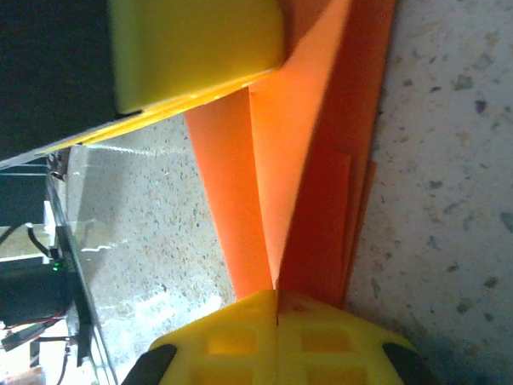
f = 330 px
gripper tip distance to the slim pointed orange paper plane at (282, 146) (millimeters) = 45
